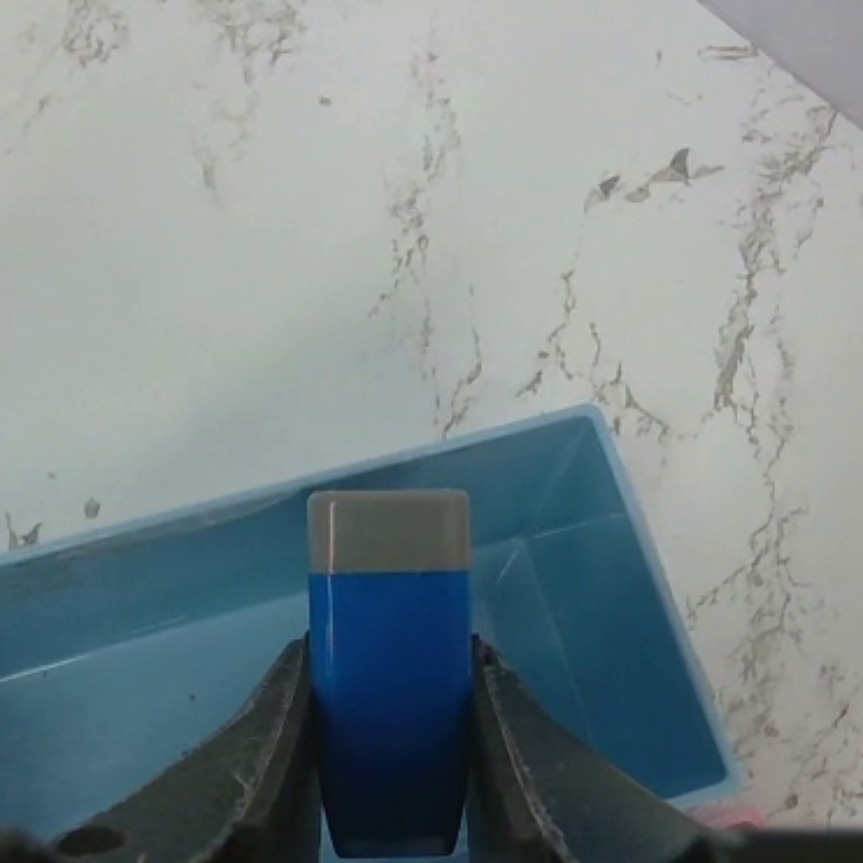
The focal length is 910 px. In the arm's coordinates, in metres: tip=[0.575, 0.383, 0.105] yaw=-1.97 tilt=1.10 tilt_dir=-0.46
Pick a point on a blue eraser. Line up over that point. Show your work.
Blue eraser: pixel (389, 550)
Spot straight below the gripper: (395, 666)
Offset right in the picture ≈ -0.004 m
Offset up in the picture ≈ 0.012 m
Picture right, in the arm's axes = (cos(yaw), sin(yaw)) = (cos(-1.97), sin(-1.97)) = (-0.389, -0.921)
Picture up, in the arm's axes = (-sin(yaw), cos(yaw)) = (0.921, -0.389)
Move = offset right × picture right + offset up × picture up = -0.004 × (-0.389, -0.921) + 0.012 × (0.921, -0.389) = (0.013, -0.001) m
Goal = tip + move = (0.575, 0.383) + (0.013, -0.001) = (0.588, 0.382) m
Length of the move = √(0.013² + (-0.001)²) = 0.013 m
Already lined up (within 0.02 m)? 0.013 < 0.02, so yes
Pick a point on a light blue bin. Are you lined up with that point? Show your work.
Light blue bin: pixel (22, 687)
Spot straight below the gripper: (395, 666)
Offset right in the picture ≈ -0.082 m
Offset up in the picture ≈ 0.001 m
Picture right, in the arm's axes = (cos(yaw), sin(yaw)) = (cos(-1.97), sin(-1.97)) = (-0.389, -0.921)
Picture up, in the arm's axes = (-sin(yaw), cos(yaw)) = (0.921, -0.389)
Move = offset right × picture right + offset up × picture up = -0.082 × (-0.389, -0.921) + 0.001 × (0.921, -0.389) = (0.033, 0.075) m
Goal = tip + move = (0.575, 0.383) + (0.033, 0.075) = (0.608, 0.458) m
Length of the move = √(0.033² + 0.075²) = 0.082 m
Lined up (within 0.02 m)? 0.082 ≥ 0.02, so no
